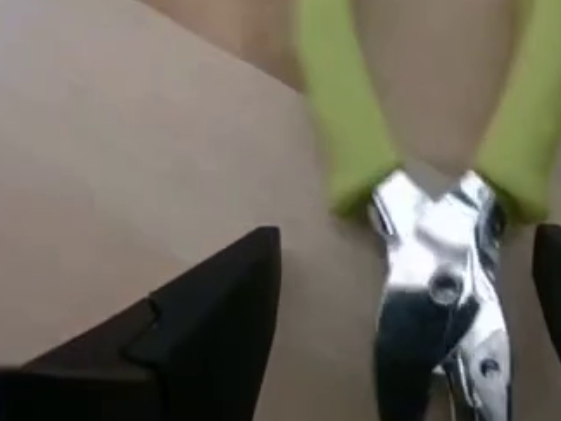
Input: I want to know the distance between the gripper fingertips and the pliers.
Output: 0.020 m.
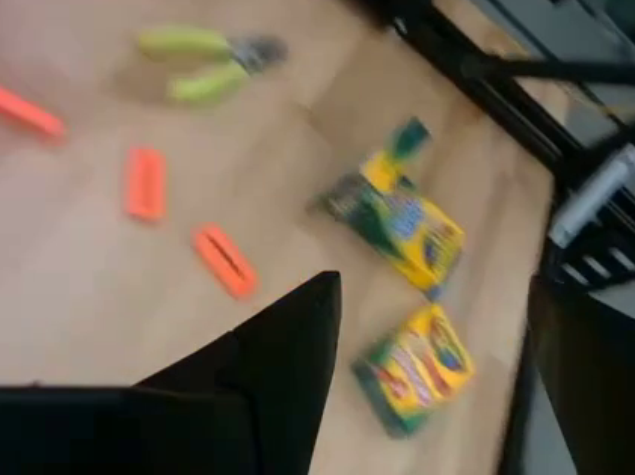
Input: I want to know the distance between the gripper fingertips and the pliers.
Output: 0.406 m.
